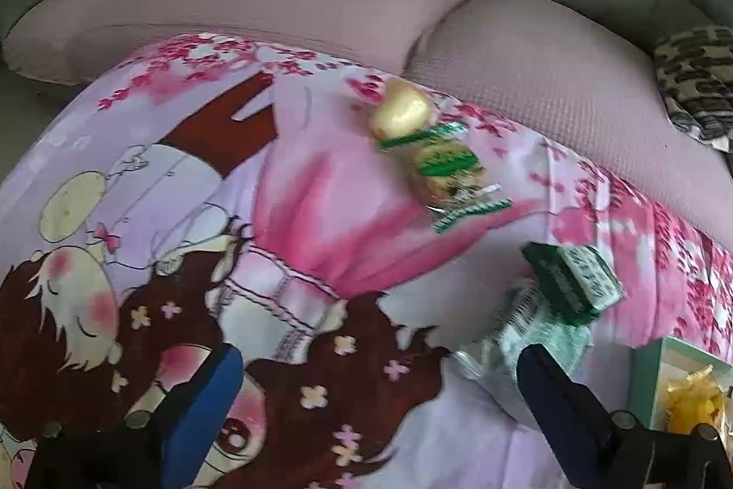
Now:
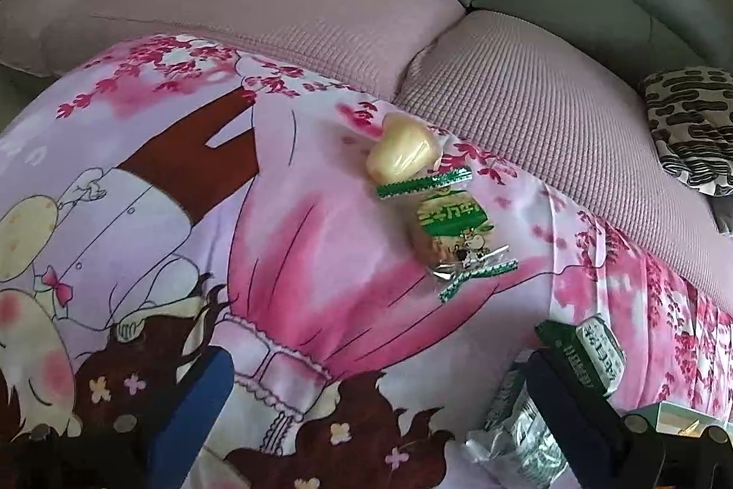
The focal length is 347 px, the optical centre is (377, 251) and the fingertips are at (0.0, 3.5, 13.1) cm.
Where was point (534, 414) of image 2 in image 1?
[522, 328]
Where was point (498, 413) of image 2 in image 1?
[490, 330]
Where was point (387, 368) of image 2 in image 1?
[389, 289]
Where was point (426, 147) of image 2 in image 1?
[422, 106]
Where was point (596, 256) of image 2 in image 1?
[597, 201]
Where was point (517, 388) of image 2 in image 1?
[509, 309]
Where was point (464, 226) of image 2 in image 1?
[456, 168]
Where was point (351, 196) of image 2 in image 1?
[358, 150]
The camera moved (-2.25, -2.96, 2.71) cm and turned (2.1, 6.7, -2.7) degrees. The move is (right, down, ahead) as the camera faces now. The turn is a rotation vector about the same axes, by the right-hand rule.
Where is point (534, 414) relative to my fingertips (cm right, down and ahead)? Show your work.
Same point in image 1: (522, 328)
Lens distortion: too large to triangulate
Depth by eye: about 14.1 cm
Right of the camera: about 7.5 cm
Down from the camera: about 7.8 cm
From the fingertips = (right, down, depth) - fingertips = (7.5, 7.8, 14.1) - (0.0, 3.5, 13.1) = (7.5, 4.3, 1.0) cm
Would closing now pinch that exact spot? no
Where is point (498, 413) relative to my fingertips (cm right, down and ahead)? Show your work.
Same point in image 1: (490, 330)
Lens distortion: too large to triangulate
Depth by eye: about 15.1 cm
Right of the camera: about 6.0 cm
Down from the camera: about 8.0 cm
From the fingertips = (right, down, depth) - fingertips = (6.0, 8.0, 15.1) - (0.0, 3.5, 13.1) = (6.0, 4.5, 2.0) cm
Would closing now pinch that exact spot? no
